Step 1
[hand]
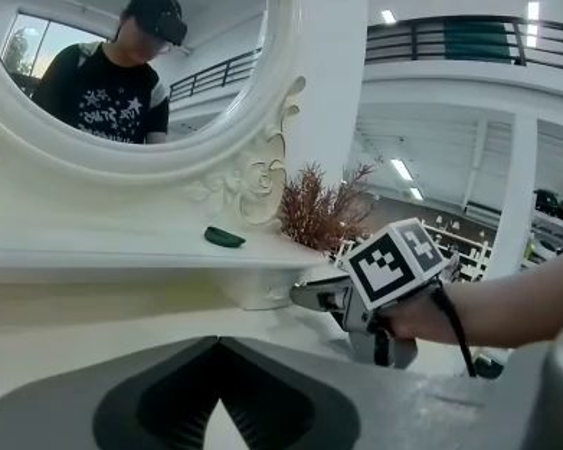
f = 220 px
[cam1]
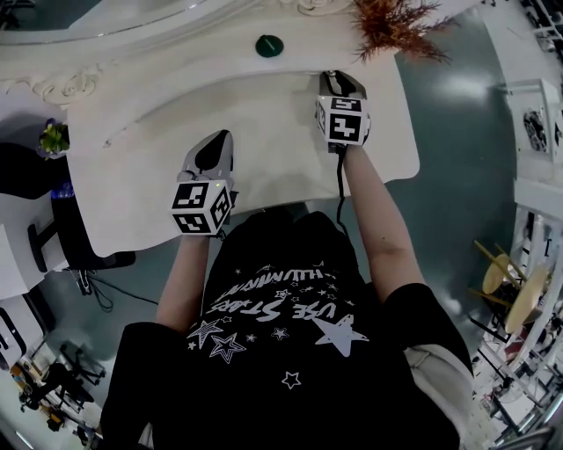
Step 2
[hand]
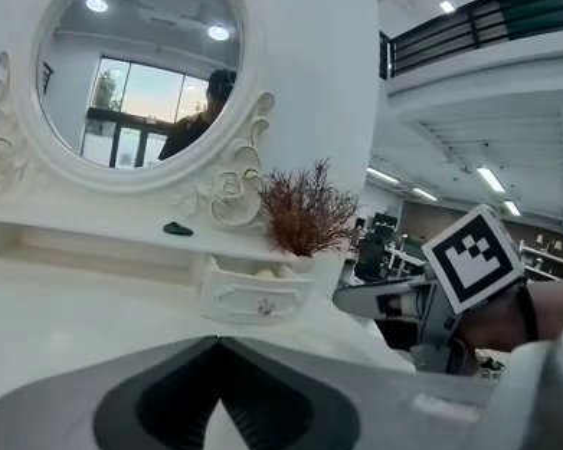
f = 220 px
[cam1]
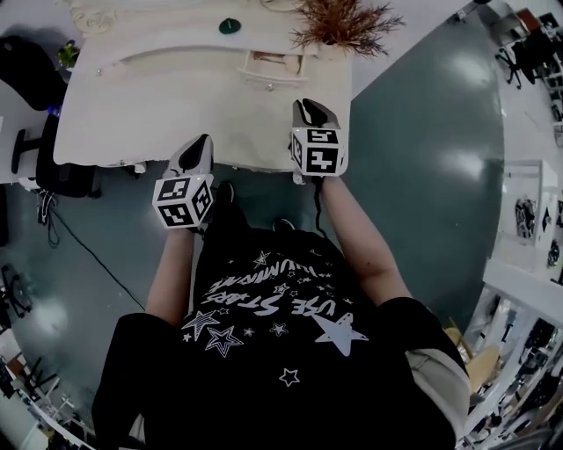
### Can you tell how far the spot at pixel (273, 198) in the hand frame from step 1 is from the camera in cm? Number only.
42.3

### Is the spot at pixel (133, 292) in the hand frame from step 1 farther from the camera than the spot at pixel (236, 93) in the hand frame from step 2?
No.

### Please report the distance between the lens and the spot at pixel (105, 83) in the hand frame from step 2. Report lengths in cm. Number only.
30.6

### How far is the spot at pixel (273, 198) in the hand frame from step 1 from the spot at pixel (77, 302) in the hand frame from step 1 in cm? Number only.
36.0

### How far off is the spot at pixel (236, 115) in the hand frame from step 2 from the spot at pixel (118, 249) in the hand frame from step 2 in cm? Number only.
36.4

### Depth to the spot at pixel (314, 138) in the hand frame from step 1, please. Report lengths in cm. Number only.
53.6

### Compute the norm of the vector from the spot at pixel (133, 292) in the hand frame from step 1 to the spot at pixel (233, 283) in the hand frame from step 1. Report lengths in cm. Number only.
14.4

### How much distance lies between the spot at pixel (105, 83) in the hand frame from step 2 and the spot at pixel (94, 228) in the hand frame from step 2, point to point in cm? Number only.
32.2

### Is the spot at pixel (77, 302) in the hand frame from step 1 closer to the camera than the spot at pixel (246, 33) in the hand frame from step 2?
Yes.

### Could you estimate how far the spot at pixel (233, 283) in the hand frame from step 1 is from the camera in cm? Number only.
31.0

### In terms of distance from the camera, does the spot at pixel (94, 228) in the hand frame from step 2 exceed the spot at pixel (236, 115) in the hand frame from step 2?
No.

